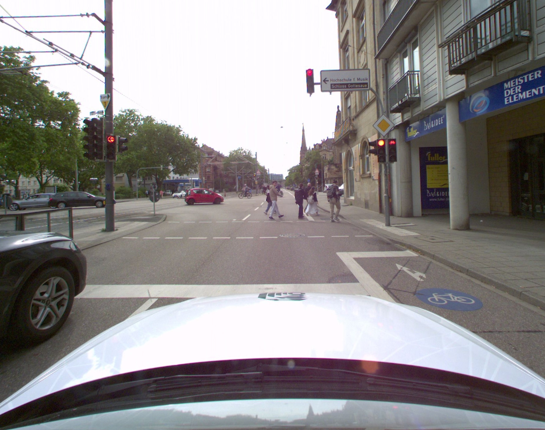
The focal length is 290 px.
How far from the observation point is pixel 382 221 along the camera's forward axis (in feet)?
37.5

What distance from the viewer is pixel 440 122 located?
9114mm

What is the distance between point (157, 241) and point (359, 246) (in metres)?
5.41

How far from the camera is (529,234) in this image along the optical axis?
7266 millimetres

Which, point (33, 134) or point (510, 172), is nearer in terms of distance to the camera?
point (510, 172)

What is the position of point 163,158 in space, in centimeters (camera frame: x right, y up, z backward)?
(-2579, 1325, -6744)

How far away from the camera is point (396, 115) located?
11903mm

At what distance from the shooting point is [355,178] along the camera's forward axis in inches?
717

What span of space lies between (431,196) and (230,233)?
884 cm

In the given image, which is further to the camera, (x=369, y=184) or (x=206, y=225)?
(x=369, y=184)

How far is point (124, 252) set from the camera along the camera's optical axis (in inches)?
267

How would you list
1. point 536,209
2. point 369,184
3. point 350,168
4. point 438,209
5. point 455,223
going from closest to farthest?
point 455,223, point 536,209, point 438,209, point 369,184, point 350,168

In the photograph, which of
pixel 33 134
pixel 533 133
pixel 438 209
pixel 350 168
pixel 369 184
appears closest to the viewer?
pixel 533 133

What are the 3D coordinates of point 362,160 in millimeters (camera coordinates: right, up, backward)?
(5253, 3192, -16589)

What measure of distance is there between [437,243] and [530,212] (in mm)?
7172

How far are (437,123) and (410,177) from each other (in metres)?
3.09

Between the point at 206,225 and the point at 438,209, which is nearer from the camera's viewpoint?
the point at 206,225

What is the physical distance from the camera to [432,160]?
12.2 meters

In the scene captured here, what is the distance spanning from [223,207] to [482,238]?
1674 cm

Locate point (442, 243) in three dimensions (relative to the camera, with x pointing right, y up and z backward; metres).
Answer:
(3.88, -0.63, -6.62)

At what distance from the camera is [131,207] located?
24.0 metres

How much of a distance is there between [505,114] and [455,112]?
15.1 ft

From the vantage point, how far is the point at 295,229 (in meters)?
10.1
